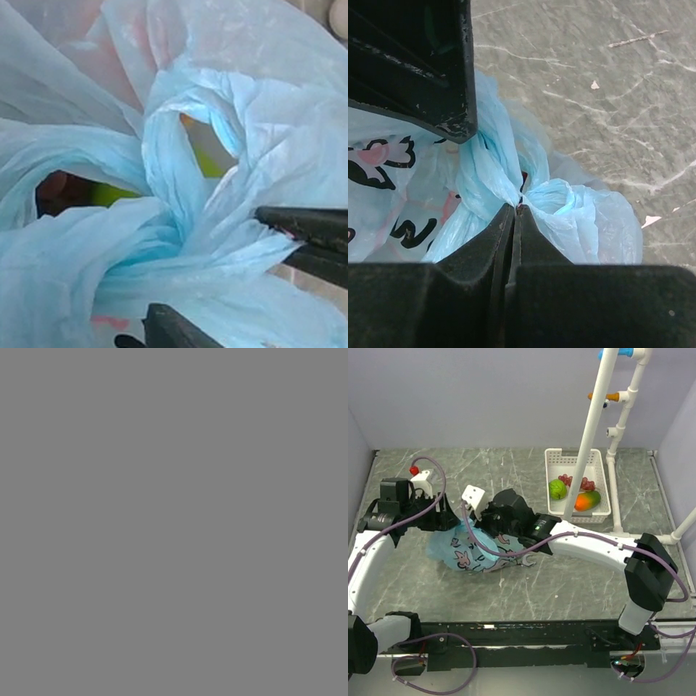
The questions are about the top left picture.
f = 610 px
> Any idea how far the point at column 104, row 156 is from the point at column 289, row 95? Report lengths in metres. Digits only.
0.057
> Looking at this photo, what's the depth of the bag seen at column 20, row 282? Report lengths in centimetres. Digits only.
13.8
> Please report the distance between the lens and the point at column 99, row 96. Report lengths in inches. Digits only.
7.3
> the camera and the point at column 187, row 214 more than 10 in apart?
no
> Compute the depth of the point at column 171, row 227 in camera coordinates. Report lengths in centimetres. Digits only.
16.2
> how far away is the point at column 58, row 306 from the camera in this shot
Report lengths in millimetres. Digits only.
137
